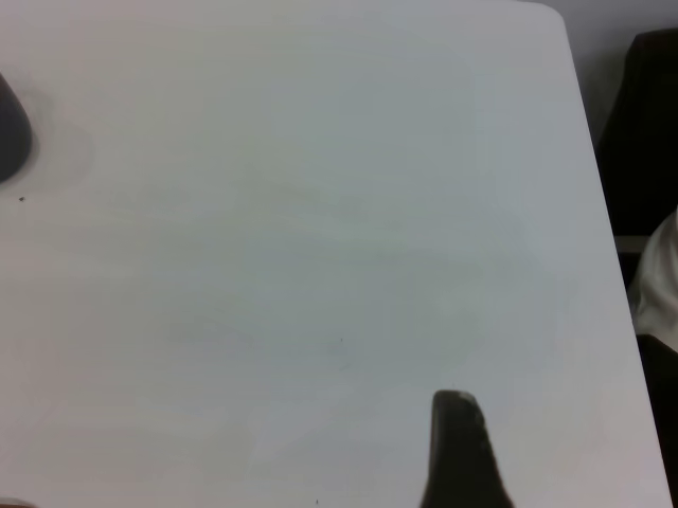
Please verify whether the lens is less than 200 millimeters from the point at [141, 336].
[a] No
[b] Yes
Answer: [a]
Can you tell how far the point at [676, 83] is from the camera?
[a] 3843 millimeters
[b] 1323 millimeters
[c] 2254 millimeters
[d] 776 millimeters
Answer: [d]
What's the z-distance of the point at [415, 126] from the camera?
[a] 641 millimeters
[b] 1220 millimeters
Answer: [a]
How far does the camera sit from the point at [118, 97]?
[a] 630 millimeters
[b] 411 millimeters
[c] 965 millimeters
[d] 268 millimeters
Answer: [a]
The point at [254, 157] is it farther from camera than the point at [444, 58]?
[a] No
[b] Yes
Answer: [a]
